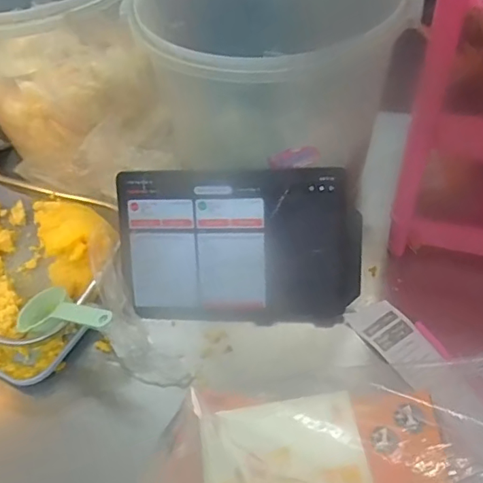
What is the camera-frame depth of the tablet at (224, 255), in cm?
56.8
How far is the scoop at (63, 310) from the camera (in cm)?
54.2
